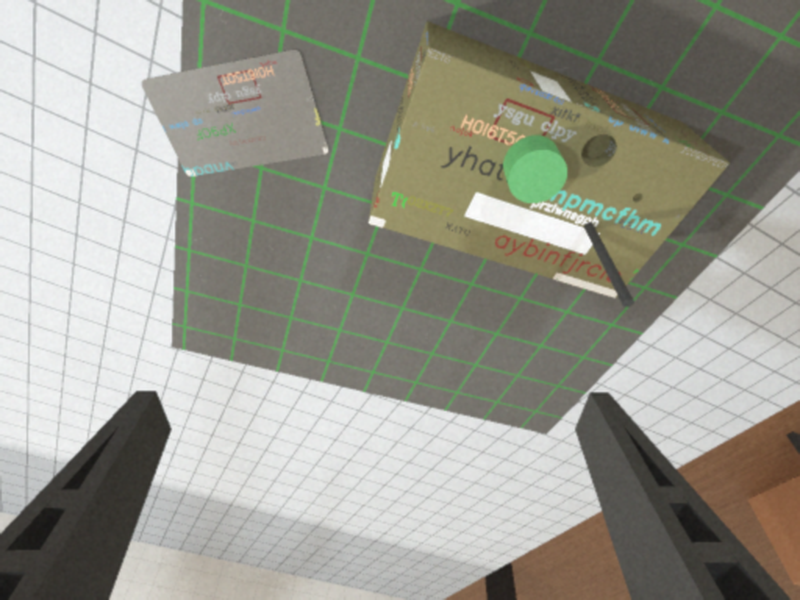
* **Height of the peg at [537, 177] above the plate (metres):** 0.015 metres
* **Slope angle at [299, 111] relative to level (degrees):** 0°
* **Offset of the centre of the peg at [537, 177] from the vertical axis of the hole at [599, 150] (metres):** 0.029 metres
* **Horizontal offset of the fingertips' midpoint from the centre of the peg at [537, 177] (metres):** 0.060 metres
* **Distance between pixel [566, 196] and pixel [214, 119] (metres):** 0.187 metres
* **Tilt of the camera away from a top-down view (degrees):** 41°
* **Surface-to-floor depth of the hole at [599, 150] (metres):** 0.009 metres
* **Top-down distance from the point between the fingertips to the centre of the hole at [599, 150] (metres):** 0.089 metres
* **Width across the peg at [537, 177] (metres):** 0.025 metres
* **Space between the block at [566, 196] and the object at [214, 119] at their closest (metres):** 0.030 metres
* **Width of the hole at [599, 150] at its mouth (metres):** 0.015 metres
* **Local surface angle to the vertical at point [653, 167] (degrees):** 90°
